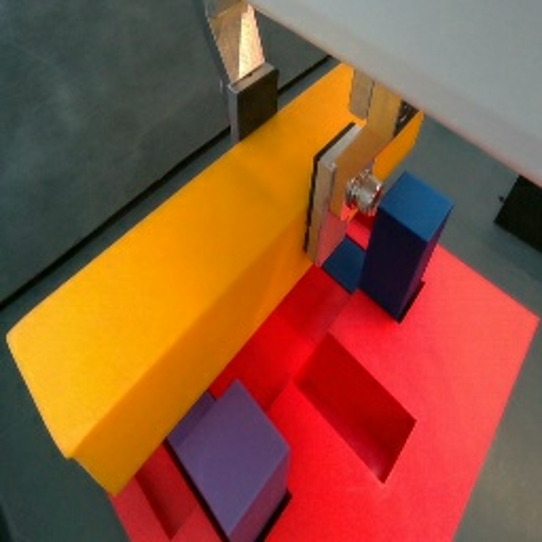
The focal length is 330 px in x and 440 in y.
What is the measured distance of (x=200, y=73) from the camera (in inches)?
14.60

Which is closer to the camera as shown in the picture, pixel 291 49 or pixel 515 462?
pixel 515 462

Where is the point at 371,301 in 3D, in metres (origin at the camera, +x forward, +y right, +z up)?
(0.215, 0.069, -0.014)

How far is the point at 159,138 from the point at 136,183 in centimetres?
4.4

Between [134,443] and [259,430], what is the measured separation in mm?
45

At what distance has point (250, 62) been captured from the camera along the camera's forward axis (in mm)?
130

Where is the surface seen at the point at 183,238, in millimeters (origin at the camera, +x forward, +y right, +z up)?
(111, -27, 9)

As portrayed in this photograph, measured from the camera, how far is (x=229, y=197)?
120 millimetres

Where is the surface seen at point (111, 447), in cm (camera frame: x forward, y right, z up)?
(9.3, -4.3, -3.7)

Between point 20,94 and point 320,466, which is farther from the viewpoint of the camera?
point 20,94

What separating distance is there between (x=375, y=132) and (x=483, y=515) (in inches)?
8.04

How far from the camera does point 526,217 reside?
0.977ft

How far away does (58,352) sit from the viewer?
3.59 inches

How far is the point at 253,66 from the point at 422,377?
0.155 meters

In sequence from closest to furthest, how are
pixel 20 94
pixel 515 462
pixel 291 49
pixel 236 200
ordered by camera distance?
1. pixel 236 200
2. pixel 515 462
3. pixel 20 94
4. pixel 291 49

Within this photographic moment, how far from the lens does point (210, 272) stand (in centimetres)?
10.4

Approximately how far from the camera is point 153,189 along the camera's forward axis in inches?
13.94

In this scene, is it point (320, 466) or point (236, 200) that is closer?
point (236, 200)

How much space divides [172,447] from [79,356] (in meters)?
0.109

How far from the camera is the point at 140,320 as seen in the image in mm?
96

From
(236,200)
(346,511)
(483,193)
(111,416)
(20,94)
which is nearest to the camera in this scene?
(111,416)

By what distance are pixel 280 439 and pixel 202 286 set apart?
0.054 m

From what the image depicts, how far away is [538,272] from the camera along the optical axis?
292 mm
